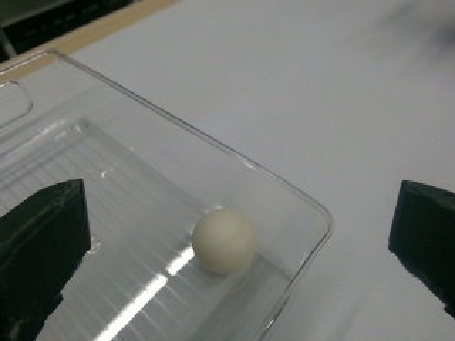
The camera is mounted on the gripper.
Input: Is the white ball's width bigger than 0.8 in?
(1) Yes
(2) No
Output: (1) Yes
